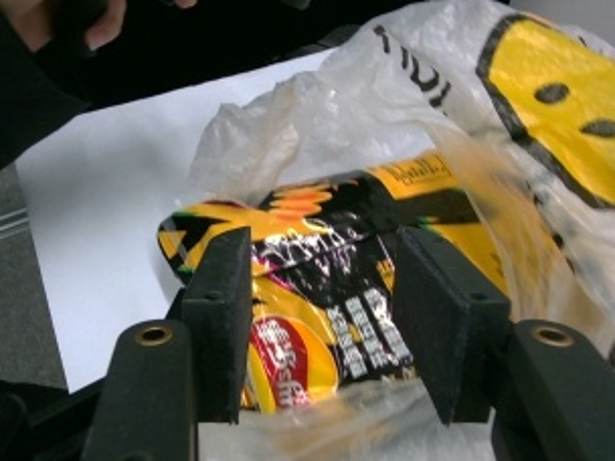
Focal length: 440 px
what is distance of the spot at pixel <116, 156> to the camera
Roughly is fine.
Depth: 33 centimetres.

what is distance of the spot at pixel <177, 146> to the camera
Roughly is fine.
Depth: 34 centimetres.

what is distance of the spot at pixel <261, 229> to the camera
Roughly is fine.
Depth: 19 centimetres.

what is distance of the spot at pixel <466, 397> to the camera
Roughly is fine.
Depth: 8 centimetres.

